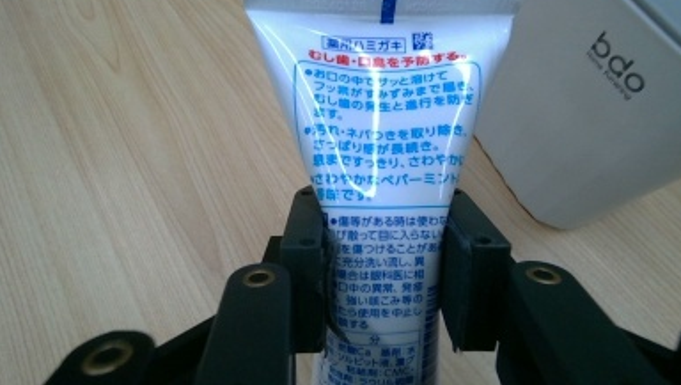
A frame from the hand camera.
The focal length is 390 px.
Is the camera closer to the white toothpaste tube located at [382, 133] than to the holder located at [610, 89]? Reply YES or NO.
YES
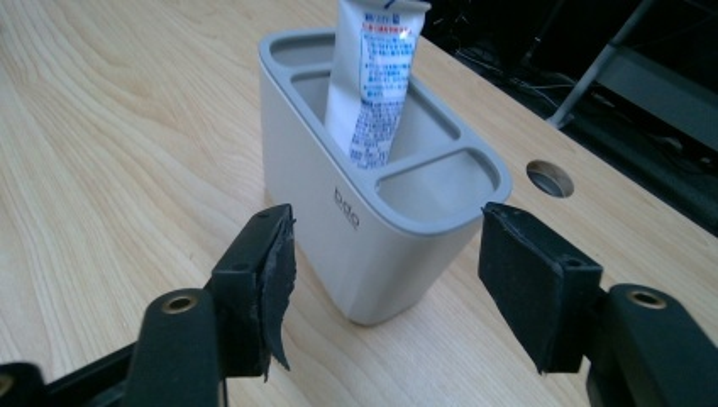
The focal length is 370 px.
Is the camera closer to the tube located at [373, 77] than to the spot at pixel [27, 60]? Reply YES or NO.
YES
